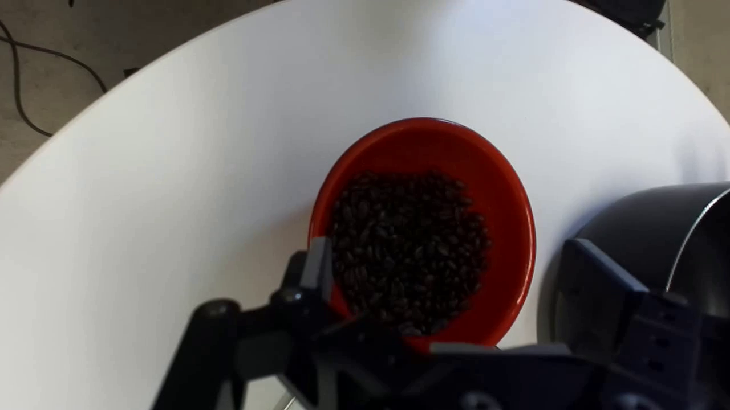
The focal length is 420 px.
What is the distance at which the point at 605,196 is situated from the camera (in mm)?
395

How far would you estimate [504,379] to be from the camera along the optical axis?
0.089m

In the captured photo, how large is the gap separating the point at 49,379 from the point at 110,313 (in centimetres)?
4.6

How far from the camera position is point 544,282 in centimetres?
36.7

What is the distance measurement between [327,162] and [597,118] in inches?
10.57

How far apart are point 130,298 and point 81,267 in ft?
0.108

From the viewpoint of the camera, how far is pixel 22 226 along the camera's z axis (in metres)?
0.238

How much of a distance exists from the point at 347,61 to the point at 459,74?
9.7cm

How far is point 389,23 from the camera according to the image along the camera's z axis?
12.68 inches

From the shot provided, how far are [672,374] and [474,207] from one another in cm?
23.3

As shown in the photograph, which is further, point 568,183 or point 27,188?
point 568,183

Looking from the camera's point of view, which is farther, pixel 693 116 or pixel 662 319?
pixel 693 116

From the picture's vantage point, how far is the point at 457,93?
1.122 ft

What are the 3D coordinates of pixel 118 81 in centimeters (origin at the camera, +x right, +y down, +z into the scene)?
(-55.0, -27.6, 93.8)

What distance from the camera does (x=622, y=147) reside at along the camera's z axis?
0.405 m

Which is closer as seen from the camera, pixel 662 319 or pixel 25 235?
pixel 662 319

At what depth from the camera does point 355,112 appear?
1.020 ft

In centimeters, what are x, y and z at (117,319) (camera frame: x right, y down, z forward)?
(-14.9, 6.9, 25.2)

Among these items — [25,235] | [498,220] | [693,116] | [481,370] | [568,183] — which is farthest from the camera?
[693,116]

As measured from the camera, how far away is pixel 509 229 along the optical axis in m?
0.299

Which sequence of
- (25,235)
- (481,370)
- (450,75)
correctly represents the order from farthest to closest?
(450,75) → (25,235) → (481,370)

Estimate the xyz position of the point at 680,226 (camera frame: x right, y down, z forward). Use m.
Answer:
(0.217, 0.015, 0.288)

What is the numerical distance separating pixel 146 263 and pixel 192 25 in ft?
2.987
